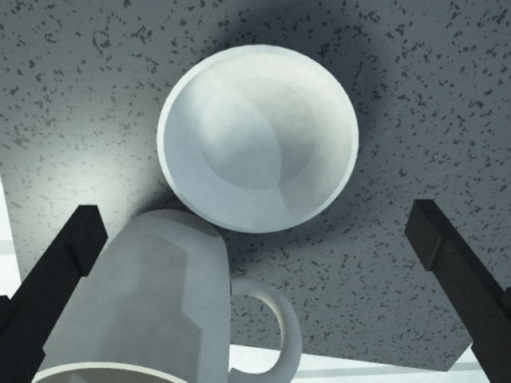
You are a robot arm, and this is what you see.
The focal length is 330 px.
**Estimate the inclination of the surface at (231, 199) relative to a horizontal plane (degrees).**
39°

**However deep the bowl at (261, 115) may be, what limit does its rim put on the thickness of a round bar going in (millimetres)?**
84 mm

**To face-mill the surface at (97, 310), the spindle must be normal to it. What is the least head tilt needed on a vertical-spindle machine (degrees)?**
90°

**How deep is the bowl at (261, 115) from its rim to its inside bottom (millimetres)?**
18 mm

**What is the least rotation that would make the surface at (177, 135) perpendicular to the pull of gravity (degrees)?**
47°

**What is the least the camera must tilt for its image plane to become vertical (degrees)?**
60°

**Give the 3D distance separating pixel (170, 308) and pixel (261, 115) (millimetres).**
95 mm

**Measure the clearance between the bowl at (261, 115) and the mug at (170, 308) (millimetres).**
13 mm

